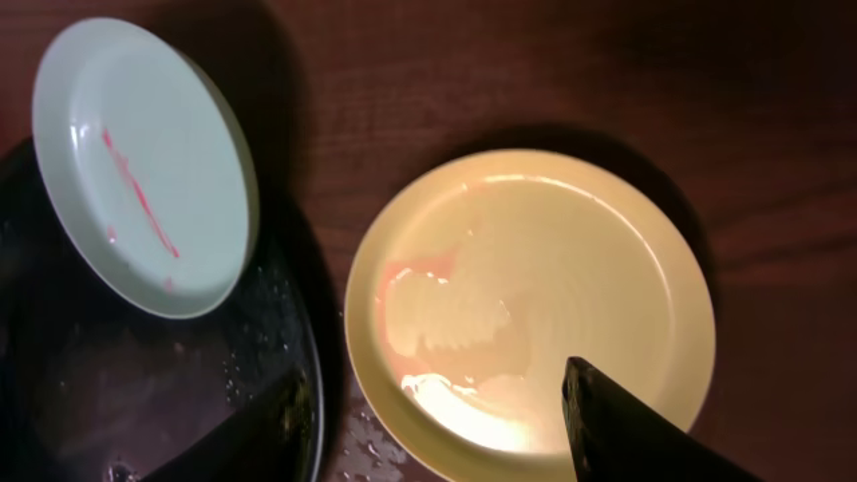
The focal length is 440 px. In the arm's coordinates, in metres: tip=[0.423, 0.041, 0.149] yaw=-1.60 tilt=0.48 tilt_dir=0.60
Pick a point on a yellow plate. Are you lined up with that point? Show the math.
Yellow plate: pixel (525, 268)
Going straight down, the gripper lands at: (504, 292)
Gap right in the image ~ 0.011 m
Gap up in the image ~ 0.014 m
Image right, in the arm's axes = (cos(yaw), sin(yaw)) = (cos(-1.60), sin(-1.60)) = (-0.029, -1.000)
Image up, in the arm's axes = (-sin(yaw), cos(yaw)) = (1.000, -0.029)
Move = gap right * image right + gap up * image up = 0.011 * (-0.029, -1.000) + 0.014 * (1.000, -0.029) = (0.014, -0.011) m
Goal = tip + move = (0.423, 0.041) + (0.014, -0.011) = (0.437, 0.030) m
Distance to move = sqrt(0.014**2 + (-0.011)**2) = 0.018 m
Lined up (within 0.02 m)? 0.018 < 0.02, so yes
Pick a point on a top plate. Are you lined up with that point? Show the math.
Top plate: pixel (147, 165)
Going straight down, the gripper lands at: (504, 292)
Gap right in the image ~ -0.235 m
Gap up in the image ~ 0.074 m
Image right, in the arm's axes = (cos(yaw), sin(yaw)) = (cos(-1.60), sin(-1.60)) = (-0.029, -1.000)
Image up, in the arm's axes = (-sin(yaw), cos(yaw)) = (1.000, -0.029)
Move = gap right * image right + gap up * image up = -0.235 * (-0.029, -1.000) + 0.074 * (1.000, -0.029) = (0.081, 0.233) m
Goal = tip + move = (0.423, 0.041) + (0.081, 0.233) = (0.504, 0.274) m
Distance to move = sqrt(0.081**2 + 0.233**2) = 0.247 m
Lined up (within 0.02 m)? 0.247 >= 0.02, so no
